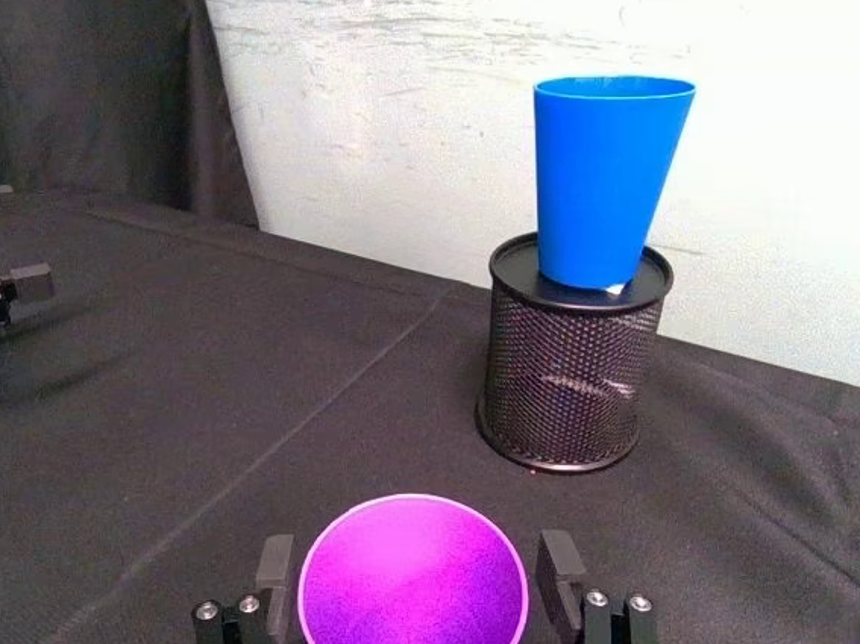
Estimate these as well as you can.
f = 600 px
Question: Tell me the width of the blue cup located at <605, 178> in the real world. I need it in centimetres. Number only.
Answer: 5.1

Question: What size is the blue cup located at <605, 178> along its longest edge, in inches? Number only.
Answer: 3.8

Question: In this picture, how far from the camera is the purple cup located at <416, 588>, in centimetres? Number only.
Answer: 17.6

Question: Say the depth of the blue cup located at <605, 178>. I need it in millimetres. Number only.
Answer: 234

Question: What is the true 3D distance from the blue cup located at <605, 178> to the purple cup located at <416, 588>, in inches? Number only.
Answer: 6.7

